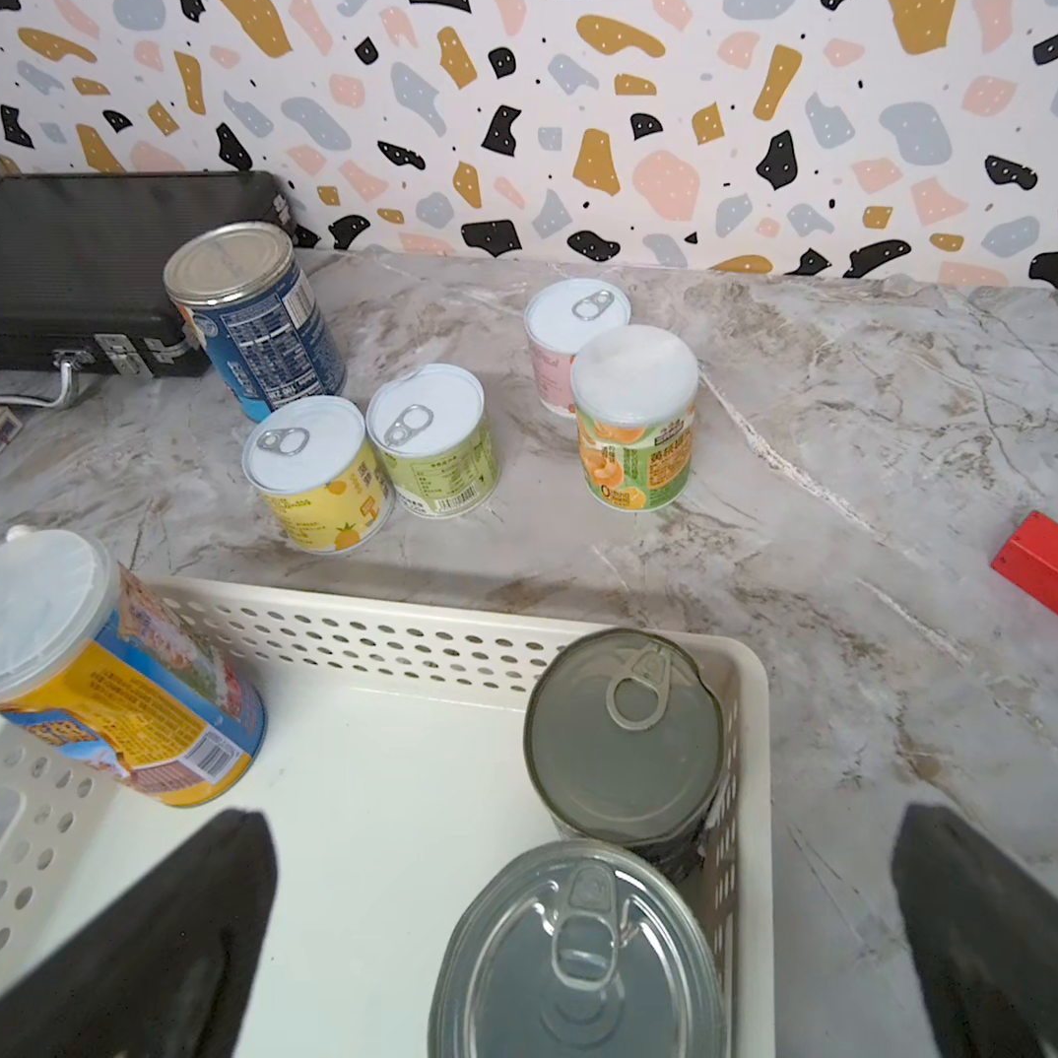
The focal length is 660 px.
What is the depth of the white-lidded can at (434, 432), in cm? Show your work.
Actual size ≈ 9.4 cm
Edges: (409, 372), (467, 511)
Size in pixels = √((467 − 409)² + (511 − 372)²) = 151 px
Depth = focal length × actual size ÷ size in pixels = 660 × 9.4 ÷ 151 = 41.1 cm
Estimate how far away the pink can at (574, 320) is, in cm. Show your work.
Actual size ≈ 8.5 cm
Edges: (536, 386), (599, 280)
Size in pixels = √((599 − 536)² + (386 − 280)²) = 123 px
Depth = focal length × actual size ÷ size in pixels = 660 × 8.5 ÷ 123 = 45.6 cm
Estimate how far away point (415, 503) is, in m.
0.438
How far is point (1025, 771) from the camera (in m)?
0.324
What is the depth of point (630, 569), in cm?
40.9
